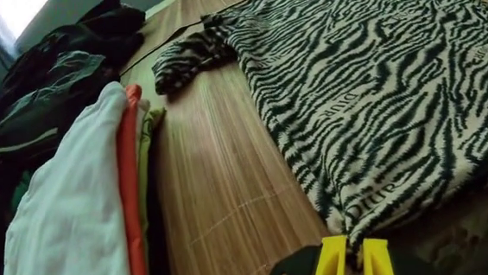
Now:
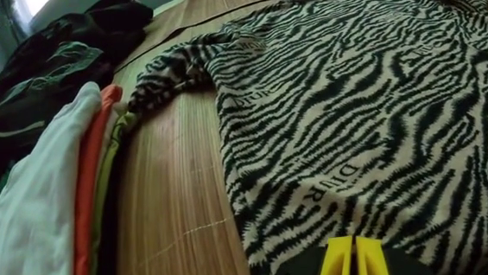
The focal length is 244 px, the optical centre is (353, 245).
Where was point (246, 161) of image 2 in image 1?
[273, 99]
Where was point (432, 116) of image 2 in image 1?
[409, 60]
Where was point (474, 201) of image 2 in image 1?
[443, 109]
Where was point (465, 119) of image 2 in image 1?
[434, 61]
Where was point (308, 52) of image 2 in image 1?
[306, 26]
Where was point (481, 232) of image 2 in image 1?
[451, 131]
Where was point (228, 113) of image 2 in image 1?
[252, 71]
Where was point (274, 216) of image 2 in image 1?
[299, 129]
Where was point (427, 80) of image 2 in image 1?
[404, 37]
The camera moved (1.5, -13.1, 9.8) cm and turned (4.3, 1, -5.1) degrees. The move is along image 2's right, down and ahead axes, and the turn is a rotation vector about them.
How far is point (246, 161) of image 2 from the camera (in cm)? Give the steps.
Same point in image 1: (273, 99)
Lens distortion: too large to triangulate
Depth by eye ≈ 29.7 cm
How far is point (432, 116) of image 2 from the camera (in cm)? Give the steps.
Same point in image 1: (409, 60)
Lens distortion: too large to triangulate
Depth by eye ≈ 32.9 cm
